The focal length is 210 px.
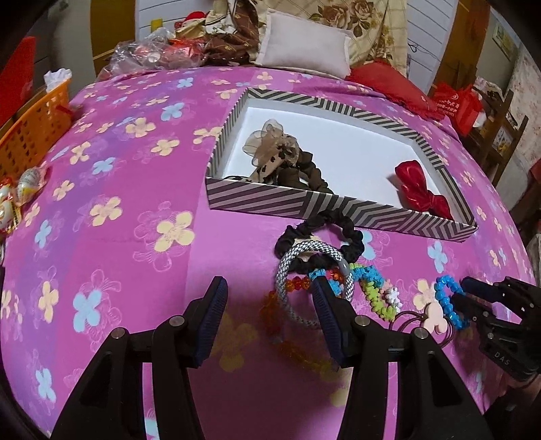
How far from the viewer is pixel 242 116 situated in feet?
0.853

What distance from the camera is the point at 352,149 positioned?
0.261m

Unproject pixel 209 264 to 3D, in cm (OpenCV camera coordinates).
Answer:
(-4.5, 2.8, 14.8)

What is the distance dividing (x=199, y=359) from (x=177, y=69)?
74.3cm

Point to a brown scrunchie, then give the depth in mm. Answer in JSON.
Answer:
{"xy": [281, 159], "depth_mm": 141}

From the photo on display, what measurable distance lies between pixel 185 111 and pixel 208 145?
112 mm

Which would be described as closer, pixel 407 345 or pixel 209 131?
pixel 407 345

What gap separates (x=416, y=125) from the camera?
43.0 cm

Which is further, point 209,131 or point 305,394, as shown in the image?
point 209,131

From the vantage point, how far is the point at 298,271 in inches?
5.82

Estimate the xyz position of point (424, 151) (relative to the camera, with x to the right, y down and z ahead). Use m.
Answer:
(0.277, -0.138, 0.282)

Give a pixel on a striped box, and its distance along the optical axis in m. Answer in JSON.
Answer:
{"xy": [339, 204], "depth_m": 0.158}

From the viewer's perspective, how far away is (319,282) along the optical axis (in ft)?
0.354

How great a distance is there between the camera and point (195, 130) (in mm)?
249

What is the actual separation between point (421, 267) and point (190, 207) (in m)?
0.233

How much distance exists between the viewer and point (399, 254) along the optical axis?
17.4cm

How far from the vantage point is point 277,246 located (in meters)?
0.153

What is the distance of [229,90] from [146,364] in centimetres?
43.3

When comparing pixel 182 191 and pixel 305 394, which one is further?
pixel 182 191
